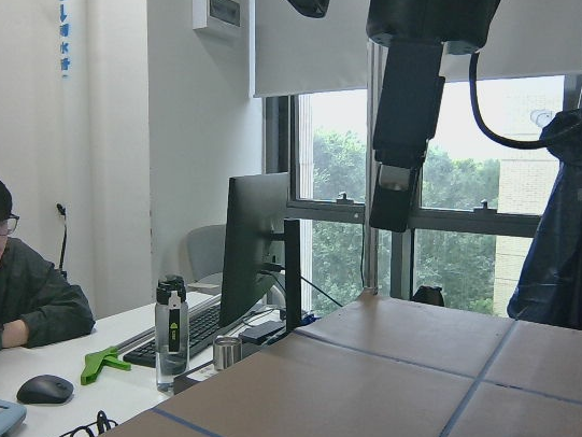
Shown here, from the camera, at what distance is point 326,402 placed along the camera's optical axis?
2.622 feet

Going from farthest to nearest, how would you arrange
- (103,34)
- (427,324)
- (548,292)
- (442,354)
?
(103,34), (548,292), (427,324), (442,354)

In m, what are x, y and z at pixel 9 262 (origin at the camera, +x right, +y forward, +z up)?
(-0.735, 1.313, -0.114)

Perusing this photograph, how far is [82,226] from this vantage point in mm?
2536

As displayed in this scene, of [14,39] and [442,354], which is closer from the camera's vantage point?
[442,354]

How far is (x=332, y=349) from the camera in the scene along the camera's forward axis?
1.018 metres

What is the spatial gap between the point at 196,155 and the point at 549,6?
5.867ft

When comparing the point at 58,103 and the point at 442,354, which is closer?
the point at 442,354

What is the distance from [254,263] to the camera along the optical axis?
119.0cm

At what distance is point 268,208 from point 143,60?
4.528 feet

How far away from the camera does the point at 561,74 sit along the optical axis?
2.214 meters

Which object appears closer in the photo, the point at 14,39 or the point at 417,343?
the point at 417,343

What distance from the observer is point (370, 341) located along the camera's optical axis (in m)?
1.059

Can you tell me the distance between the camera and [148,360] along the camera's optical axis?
1.170m

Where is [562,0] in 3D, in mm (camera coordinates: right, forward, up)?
(1195, 2175, 961)

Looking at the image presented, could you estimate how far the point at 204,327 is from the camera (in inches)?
53.62

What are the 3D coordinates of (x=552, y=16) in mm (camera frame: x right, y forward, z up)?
(1162, 2197, 898)

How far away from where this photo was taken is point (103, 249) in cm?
252.5

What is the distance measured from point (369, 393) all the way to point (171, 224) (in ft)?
5.837

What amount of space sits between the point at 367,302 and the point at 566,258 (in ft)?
3.993

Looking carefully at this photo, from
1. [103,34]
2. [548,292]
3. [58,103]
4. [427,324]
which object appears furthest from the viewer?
[58,103]

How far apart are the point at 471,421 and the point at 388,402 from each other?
0.414ft

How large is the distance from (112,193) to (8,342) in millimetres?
1297
